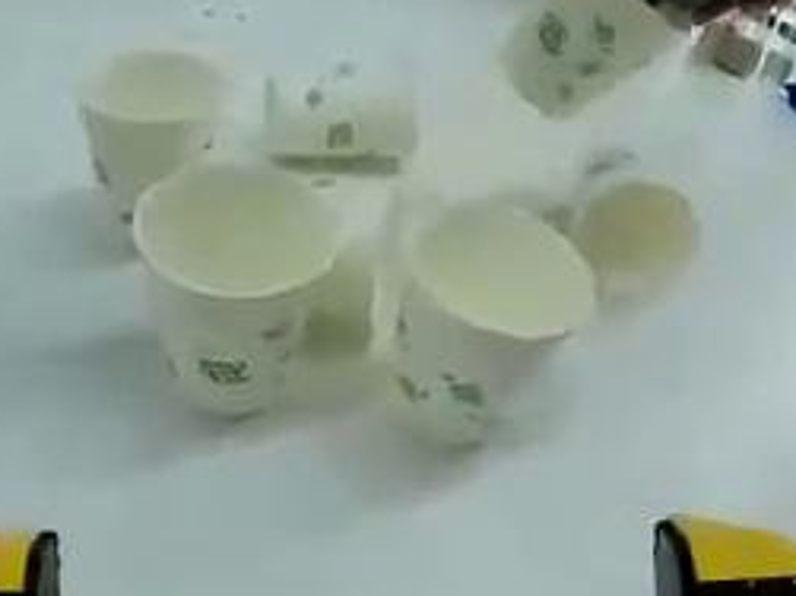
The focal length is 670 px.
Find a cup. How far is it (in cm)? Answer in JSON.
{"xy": [242, 242], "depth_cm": 24.1}
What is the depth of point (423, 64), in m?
0.580
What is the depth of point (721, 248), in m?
0.431
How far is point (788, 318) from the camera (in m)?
0.380
